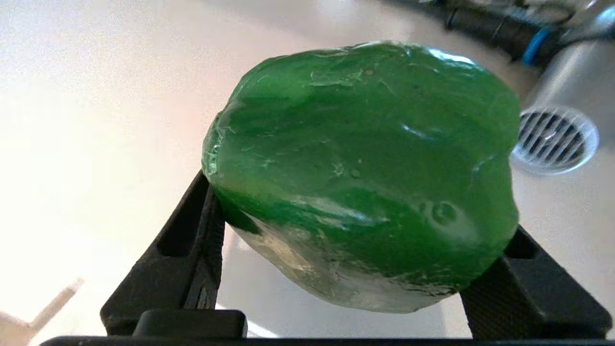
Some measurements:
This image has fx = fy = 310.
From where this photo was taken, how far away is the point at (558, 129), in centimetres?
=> 19.4 centimeters.
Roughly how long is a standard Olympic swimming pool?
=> 50 metres
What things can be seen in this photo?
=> A shiny crinkled object, gripper fingers, a round slotted piece and a blurry dark item
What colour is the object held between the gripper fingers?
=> The held object is green.
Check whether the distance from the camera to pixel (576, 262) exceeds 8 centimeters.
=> yes
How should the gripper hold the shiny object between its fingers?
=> Gently, without squeezing too hard
